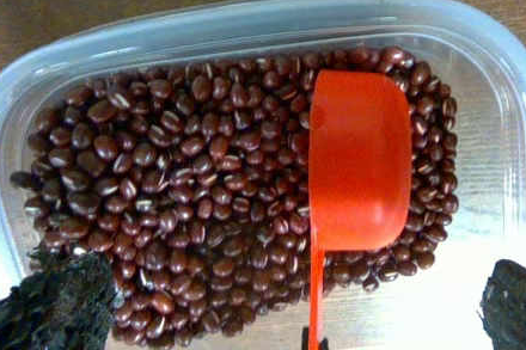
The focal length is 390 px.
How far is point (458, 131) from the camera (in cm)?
17.5
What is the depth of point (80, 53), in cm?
10.0
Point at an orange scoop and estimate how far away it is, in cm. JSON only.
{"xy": [360, 145], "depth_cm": 10.6}
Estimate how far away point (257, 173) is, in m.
0.127
